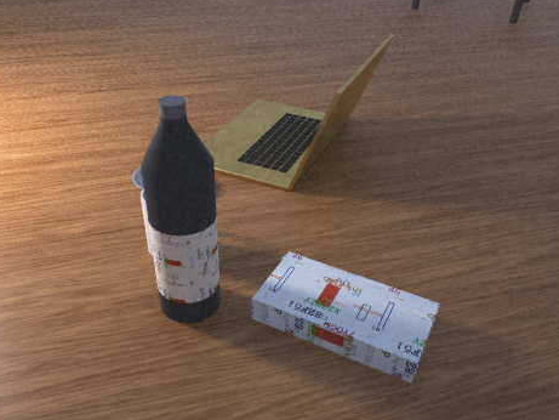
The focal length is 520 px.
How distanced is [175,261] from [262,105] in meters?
0.75

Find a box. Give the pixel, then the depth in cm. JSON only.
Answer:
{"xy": [347, 315], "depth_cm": 69.7}

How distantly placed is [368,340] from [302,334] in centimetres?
9.3

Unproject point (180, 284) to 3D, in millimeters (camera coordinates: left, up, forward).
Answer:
(132, -99, 686)

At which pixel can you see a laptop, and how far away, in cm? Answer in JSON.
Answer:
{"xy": [285, 134], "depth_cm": 119.6}

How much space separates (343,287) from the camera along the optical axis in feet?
2.44

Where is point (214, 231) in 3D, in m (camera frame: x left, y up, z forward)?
(0.085, -0.028, 0.673)

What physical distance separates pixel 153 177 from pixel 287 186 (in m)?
0.44

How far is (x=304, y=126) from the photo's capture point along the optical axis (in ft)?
4.04

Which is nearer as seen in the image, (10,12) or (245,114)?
(245,114)

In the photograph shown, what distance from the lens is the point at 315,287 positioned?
74.0 centimetres

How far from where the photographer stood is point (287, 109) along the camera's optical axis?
4.292 ft

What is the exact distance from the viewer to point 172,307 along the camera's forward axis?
71.6 centimetres

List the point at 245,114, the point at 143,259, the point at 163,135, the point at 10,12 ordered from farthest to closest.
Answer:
the point at 10,12 > the point at 245,114 > the point at 143,259 > the point at 163,135

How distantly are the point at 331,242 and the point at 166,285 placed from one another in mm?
315

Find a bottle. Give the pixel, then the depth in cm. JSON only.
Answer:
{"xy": [182, 216], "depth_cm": 62.5}

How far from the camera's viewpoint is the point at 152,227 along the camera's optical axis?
653mm

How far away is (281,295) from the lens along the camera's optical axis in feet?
2.37

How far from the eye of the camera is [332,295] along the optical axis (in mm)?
727

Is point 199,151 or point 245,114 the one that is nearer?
point 199,151
